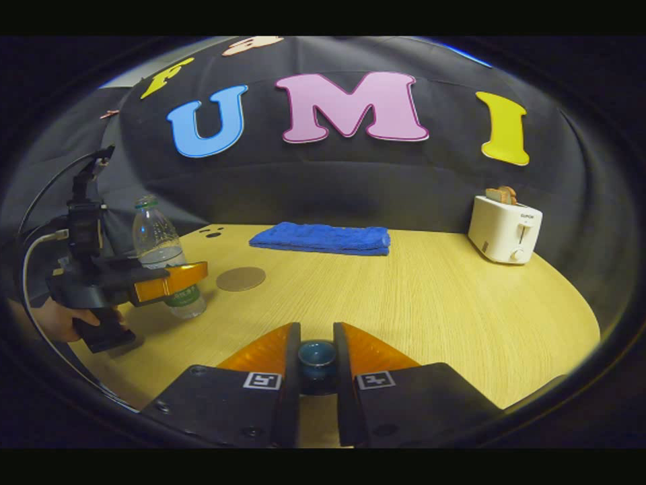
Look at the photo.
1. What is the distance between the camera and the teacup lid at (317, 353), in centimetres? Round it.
That's 10 centimetres.
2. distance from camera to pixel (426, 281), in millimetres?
It's 381 millimetres away.
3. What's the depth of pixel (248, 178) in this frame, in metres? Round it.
Somewhere near 0.62 metres.
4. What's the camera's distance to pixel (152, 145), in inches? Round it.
Its depth is about 23 inches.
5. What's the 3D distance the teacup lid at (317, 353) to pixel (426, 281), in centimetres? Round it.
Roughly 34 centimetres in a straight line.
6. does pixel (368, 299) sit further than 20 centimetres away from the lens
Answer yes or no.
yes
